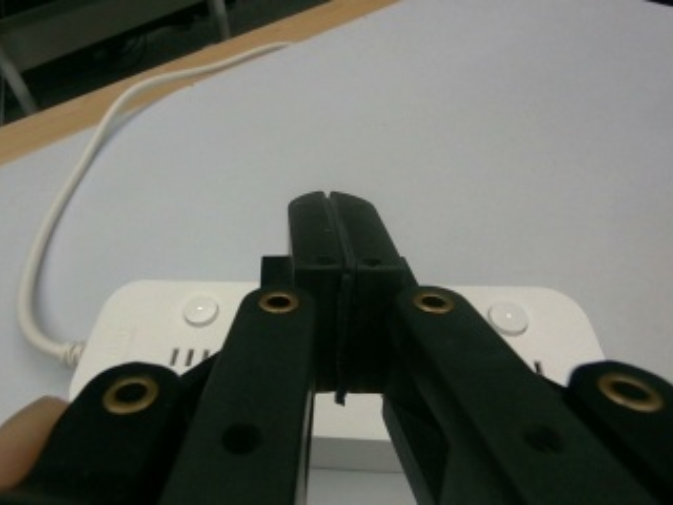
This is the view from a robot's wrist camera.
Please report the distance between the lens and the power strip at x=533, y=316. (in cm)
19.3 cm
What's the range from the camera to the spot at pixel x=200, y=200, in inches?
11.4 in
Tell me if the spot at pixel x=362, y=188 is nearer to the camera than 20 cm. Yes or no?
no
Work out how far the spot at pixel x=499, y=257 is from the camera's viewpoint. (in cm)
25.3 cm
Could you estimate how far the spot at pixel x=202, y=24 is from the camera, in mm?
2193 mm
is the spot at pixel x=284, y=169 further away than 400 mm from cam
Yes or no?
no
